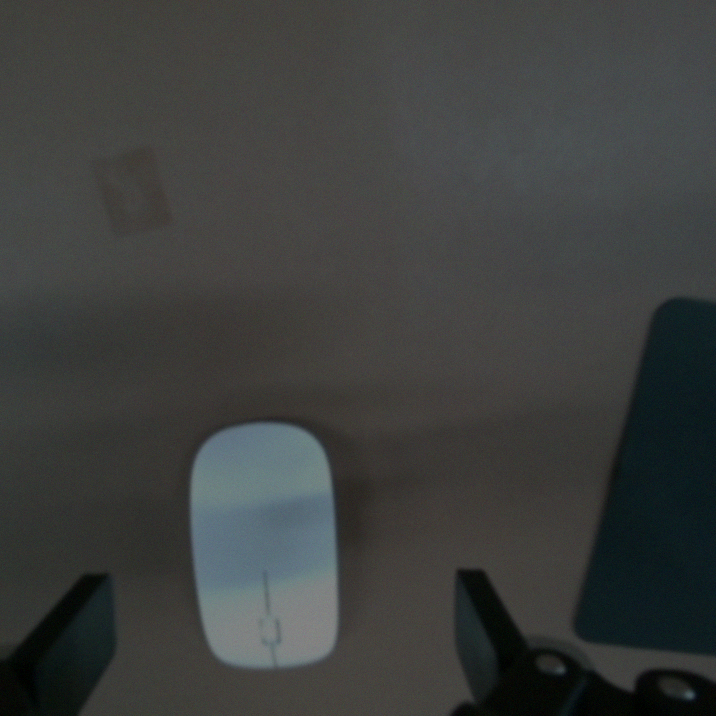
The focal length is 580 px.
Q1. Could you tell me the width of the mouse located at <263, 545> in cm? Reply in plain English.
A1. Somewhere near 5.8 centimetres.

